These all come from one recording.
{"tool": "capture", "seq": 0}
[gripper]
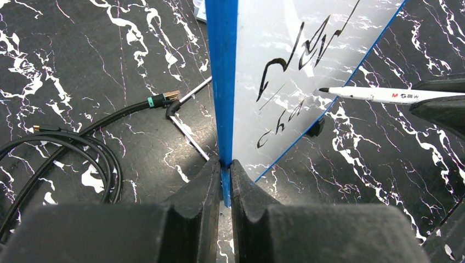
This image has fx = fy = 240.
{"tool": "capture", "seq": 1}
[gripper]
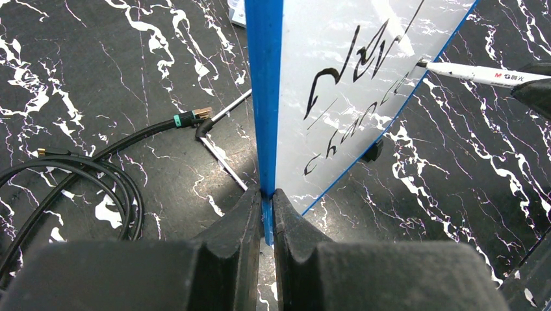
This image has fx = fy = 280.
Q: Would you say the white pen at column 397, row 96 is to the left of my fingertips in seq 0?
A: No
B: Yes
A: A: No
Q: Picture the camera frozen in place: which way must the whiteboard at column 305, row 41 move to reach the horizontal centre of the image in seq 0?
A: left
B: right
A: A: left
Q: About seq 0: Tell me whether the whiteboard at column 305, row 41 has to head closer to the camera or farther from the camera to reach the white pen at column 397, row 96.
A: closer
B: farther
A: B: farther
